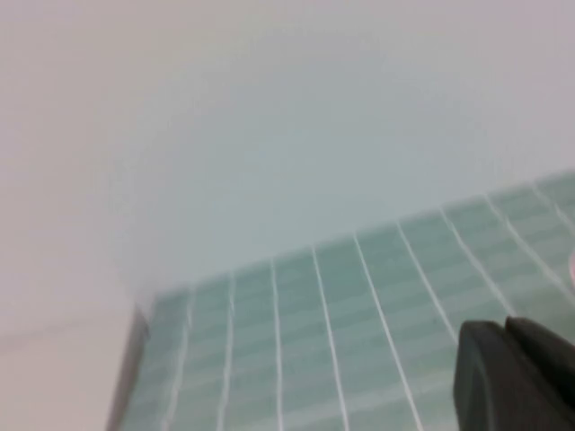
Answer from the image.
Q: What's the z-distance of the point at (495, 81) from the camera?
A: Approximately 20in.
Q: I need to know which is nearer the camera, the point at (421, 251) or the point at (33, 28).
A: The point at (33, 28).
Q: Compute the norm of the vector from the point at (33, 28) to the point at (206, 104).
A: Approximately 6in.
